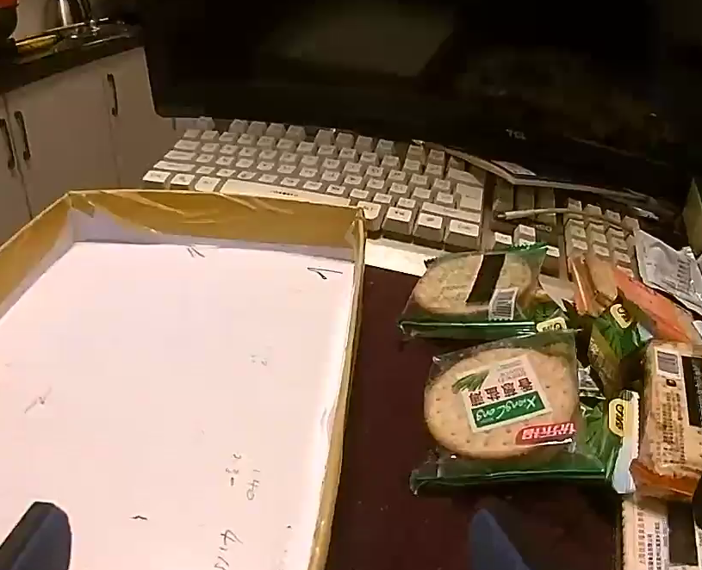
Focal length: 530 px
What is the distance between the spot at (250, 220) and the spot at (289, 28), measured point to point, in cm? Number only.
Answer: 19.8
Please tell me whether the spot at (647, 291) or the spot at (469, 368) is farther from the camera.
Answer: spot at (647, 291)
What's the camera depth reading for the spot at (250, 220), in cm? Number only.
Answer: 36.7
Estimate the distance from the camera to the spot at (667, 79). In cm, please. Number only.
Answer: 37.7
